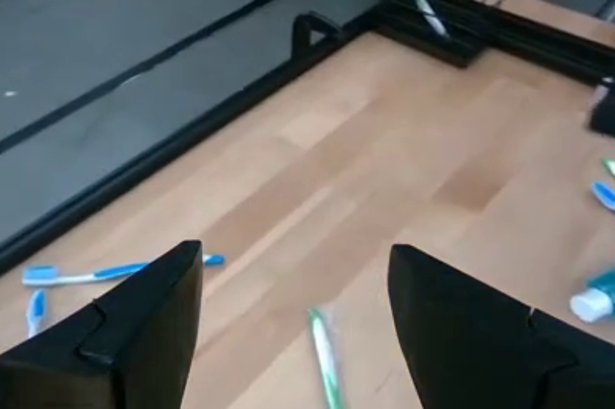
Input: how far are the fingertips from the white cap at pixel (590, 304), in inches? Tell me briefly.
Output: 16.5in, roughly.
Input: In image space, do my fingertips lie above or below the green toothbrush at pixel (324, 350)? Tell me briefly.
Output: In the photo, the fingertips are above the green toothbrush at pixel (324, 350).
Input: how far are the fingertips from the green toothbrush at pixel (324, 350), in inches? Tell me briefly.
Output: 13.0in, roughly.
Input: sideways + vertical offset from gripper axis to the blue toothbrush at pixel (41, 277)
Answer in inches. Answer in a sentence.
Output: It's 7.9in left and 7.5in down in the gripper's frame.
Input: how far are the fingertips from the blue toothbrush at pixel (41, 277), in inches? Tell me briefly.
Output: 16.2in, roughly.
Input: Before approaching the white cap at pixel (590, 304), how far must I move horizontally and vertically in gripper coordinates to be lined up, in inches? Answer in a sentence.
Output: In the gripper frame, pointing the fingers straight at the white cap at pixel (590, 304) calls for a shift of 10.8in right and 7.3in down.
